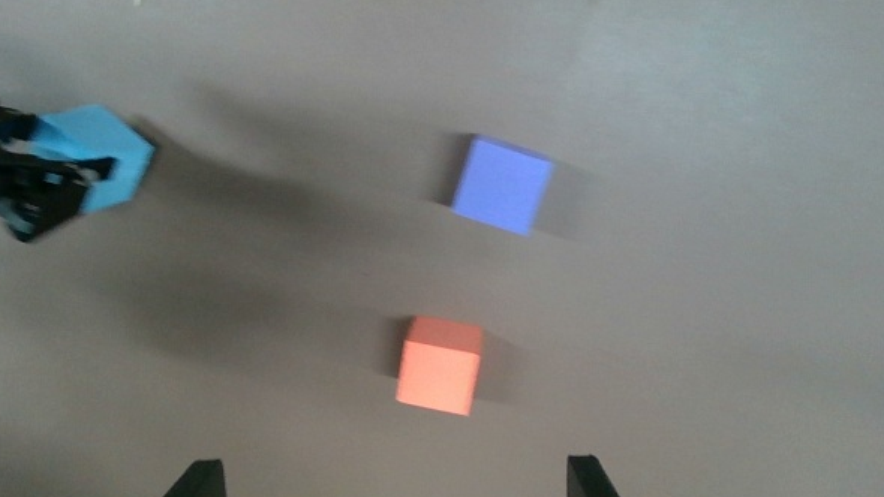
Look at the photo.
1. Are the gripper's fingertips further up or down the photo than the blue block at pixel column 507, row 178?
down
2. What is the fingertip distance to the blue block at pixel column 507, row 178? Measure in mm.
305 mm
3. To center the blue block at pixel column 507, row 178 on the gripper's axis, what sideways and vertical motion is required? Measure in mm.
right by 67 mm, up by 86 mm
